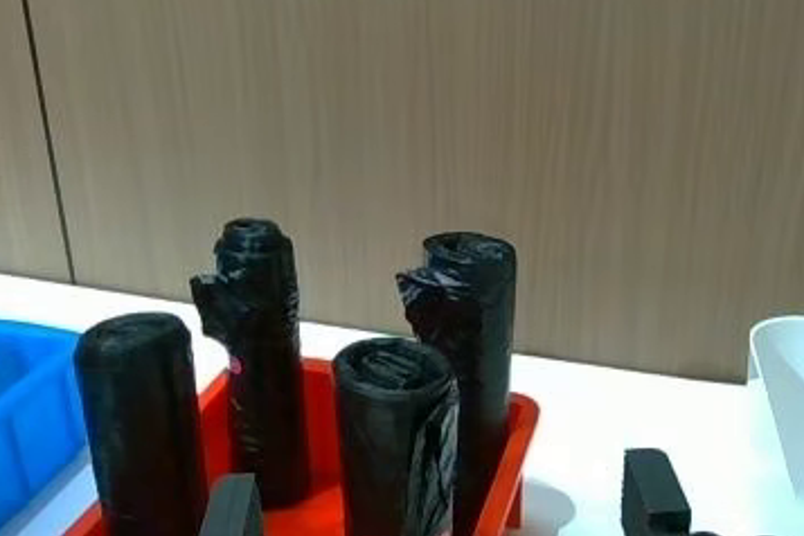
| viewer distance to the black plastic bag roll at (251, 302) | 44 centimeters |
